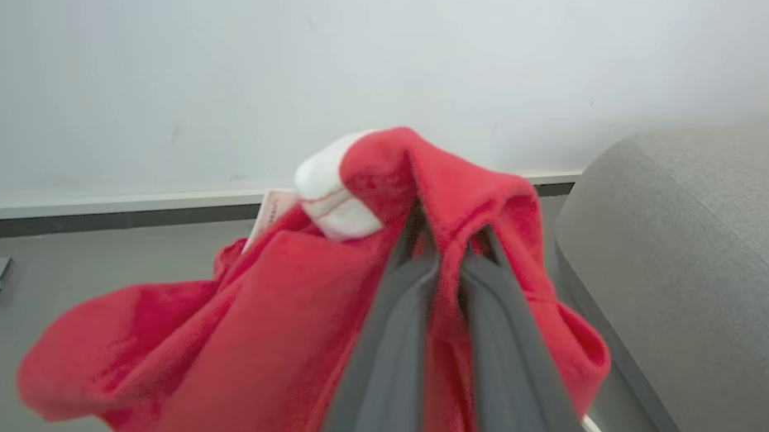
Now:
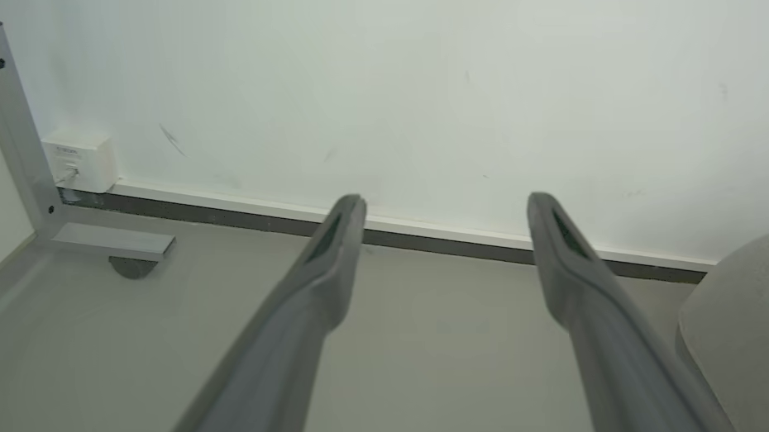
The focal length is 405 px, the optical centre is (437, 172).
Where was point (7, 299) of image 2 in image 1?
out of view
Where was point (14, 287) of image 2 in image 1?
out of view
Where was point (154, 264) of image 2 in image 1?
out of view
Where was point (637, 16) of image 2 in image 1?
out of view
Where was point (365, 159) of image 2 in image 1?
[221, 130]
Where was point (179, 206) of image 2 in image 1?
[13, 221]
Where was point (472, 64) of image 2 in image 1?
[314, 10]
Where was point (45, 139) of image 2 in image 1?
out of view
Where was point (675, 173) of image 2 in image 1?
[540, 97]
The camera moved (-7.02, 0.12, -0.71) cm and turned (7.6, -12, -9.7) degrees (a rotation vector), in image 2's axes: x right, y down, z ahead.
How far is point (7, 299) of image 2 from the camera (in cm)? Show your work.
Match in image 1: out of view, so can't triangulate
Depth by eye ≈ 54.9 cm
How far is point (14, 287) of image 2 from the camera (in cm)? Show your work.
Match in image 1: out of view, so can't triangulate
Depth by eye ≈ 56.5 cm
